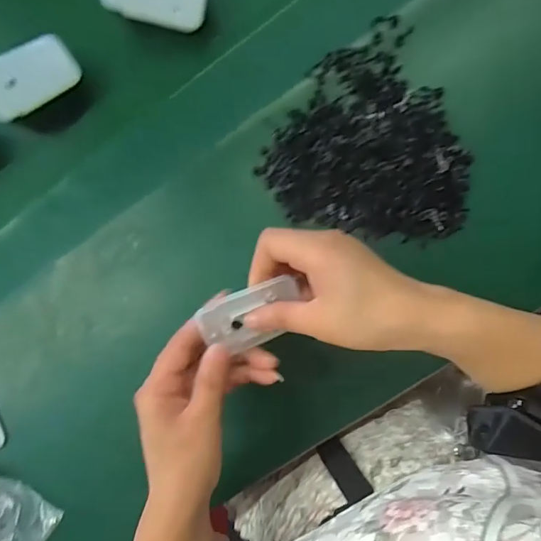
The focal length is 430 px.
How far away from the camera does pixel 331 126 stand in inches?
13.60

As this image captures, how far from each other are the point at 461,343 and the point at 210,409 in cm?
15.9

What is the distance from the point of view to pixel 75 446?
409mm

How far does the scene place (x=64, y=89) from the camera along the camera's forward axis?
36.7 cm

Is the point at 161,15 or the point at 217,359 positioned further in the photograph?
the point at 161,15

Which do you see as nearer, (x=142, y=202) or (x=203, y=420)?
(x=203, y=420)

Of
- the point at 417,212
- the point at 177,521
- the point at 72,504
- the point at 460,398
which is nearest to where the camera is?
the point at 177,521

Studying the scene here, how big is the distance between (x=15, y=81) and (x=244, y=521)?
0.460 meters

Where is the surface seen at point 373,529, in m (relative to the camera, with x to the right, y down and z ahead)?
(0.053, 0.134, 0.201)

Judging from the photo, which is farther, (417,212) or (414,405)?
(414,405)

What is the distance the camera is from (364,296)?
0.237 metres

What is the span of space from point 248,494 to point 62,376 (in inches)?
9.39

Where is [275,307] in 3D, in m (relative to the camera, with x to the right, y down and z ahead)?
(0.004, 0.026, 0.275)

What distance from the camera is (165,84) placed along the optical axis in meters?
0.382

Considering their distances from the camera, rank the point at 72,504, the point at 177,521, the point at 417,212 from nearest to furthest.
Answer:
the point at 177,521, the point at 417,212, the point at 72,504

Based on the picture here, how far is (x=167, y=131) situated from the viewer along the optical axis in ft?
1.261

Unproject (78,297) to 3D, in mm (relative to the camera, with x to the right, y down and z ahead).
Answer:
(-156, 26, 369)

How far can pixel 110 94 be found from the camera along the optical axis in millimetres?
383

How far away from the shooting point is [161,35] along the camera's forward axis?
38.3 cm

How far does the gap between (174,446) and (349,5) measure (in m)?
0.403

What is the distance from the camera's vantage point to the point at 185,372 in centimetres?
27.7

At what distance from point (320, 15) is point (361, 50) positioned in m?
0.101

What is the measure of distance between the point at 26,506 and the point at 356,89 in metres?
0.433
